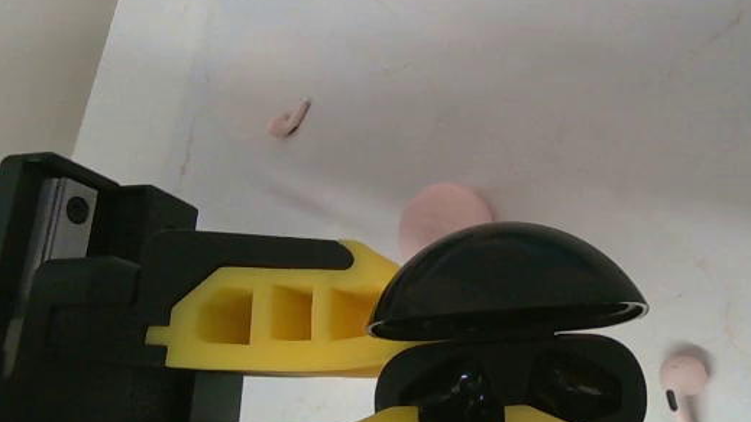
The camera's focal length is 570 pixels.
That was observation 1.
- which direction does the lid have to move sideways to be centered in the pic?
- left
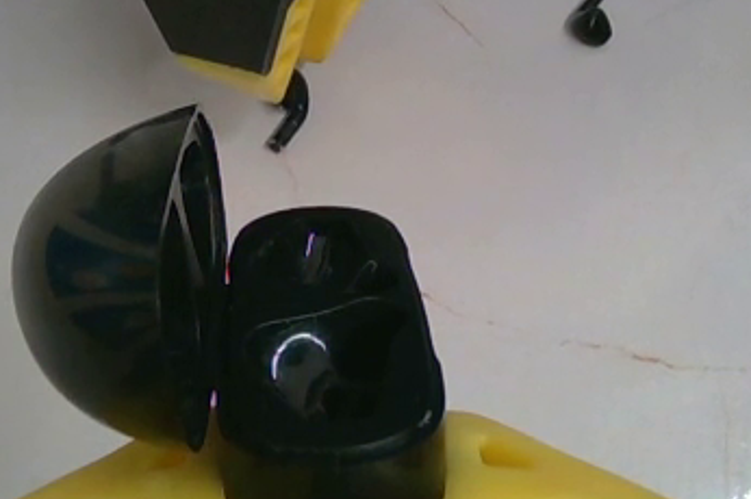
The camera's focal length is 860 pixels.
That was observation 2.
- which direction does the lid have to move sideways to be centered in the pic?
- right
